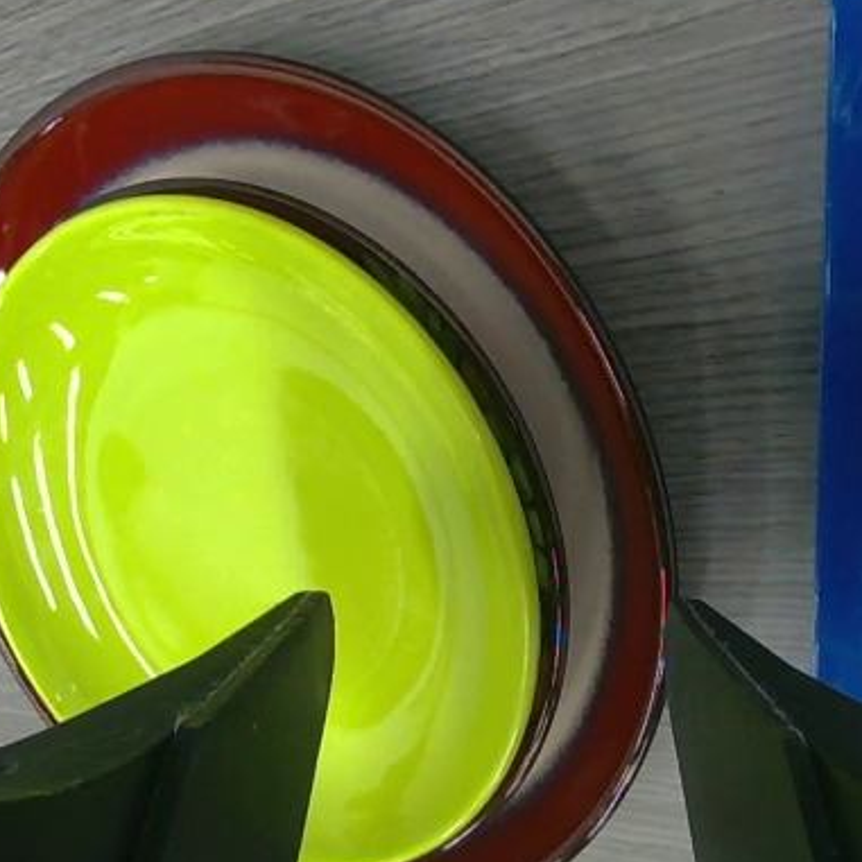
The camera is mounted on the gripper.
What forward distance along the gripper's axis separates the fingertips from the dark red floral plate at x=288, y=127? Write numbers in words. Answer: Seventy-nine millimetres.
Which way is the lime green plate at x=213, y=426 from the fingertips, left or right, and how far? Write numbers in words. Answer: Left by sixty millimetres.
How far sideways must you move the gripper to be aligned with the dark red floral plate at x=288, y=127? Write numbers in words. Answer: Left by thirty-nine millimetres.
